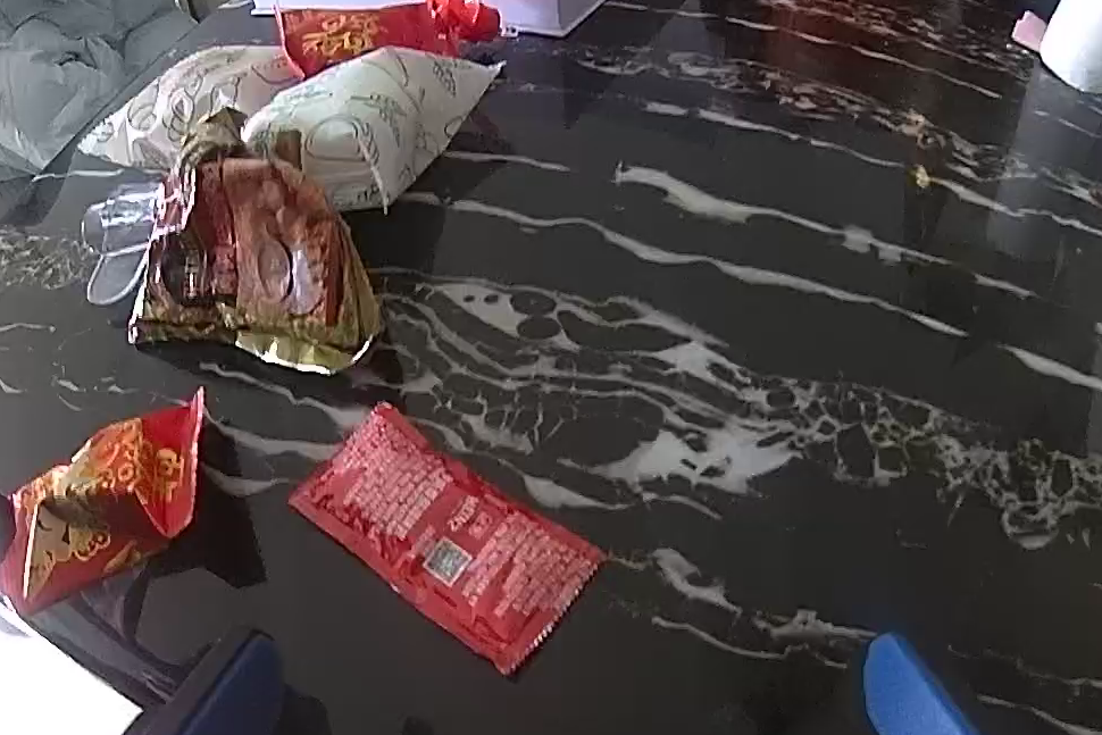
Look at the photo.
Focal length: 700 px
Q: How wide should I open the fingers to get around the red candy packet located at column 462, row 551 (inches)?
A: Maybe 1.4 in.
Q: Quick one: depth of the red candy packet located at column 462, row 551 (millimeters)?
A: Maybe 172 mm.
